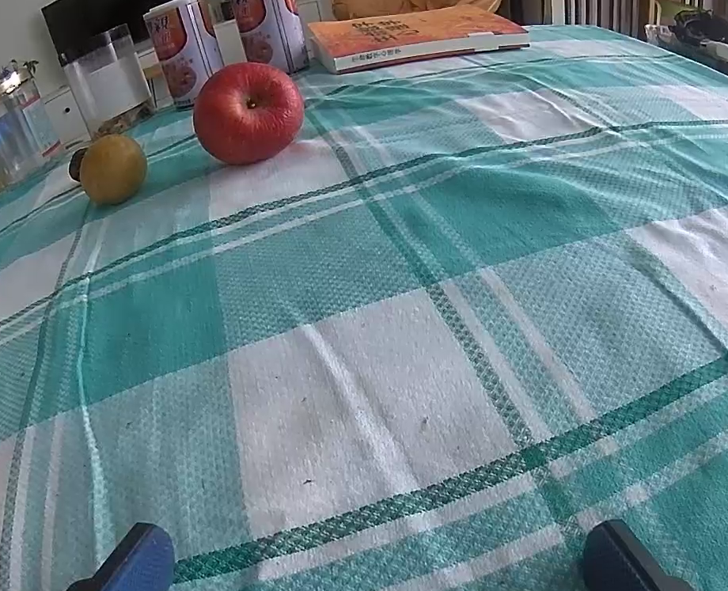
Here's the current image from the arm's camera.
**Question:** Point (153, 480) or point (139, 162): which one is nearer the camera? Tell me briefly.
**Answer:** Point (153, 480) is nearer the lens.

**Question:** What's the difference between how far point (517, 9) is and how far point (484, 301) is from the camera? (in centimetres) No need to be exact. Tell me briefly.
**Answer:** I'd say 189 centimetres.

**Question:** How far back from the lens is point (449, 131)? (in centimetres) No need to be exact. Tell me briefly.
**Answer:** Close to 29 centimetres.

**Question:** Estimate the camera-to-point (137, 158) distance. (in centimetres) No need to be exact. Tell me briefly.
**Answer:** Around 30 centimetres.

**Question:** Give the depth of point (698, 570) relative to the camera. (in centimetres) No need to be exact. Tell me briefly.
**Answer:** I'd estimate 9 centimetres.

